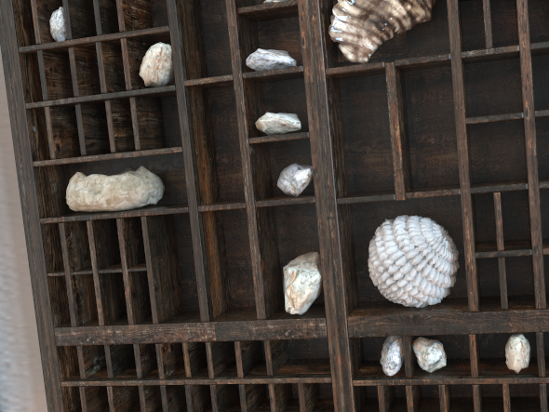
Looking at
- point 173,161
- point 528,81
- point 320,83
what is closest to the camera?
point 528,81

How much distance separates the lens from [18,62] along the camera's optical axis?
609 millimetres

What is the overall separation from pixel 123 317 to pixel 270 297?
0.41ft

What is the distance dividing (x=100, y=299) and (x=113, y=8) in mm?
215

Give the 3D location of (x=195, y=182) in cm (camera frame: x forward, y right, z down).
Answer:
(58, -6, -2)

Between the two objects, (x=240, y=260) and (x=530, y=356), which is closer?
(x=530, y=356)

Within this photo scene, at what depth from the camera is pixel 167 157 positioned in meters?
0.64

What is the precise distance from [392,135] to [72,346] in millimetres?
302

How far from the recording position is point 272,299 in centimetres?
60

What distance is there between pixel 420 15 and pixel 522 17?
7cm

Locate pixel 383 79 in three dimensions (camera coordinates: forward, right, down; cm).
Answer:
(59, 8, -9)

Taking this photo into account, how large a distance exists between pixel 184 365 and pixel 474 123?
0.27 m

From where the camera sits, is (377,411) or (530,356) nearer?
(530,356)

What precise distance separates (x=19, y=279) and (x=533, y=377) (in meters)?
0.42

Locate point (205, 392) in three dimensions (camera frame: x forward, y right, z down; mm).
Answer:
(624, -53, 143)

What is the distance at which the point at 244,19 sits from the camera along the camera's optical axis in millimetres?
579

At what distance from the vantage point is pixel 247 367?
594 mm

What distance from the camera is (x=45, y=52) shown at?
61 cm

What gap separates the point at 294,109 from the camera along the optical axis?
61 cm

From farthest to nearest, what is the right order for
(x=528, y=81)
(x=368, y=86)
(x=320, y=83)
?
(x=368, y=86)
(x=320, y=83)
(x=528, y=81)

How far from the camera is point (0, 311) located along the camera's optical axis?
0.71m

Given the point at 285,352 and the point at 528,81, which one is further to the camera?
the point at 285,352

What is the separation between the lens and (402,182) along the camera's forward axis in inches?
21.4
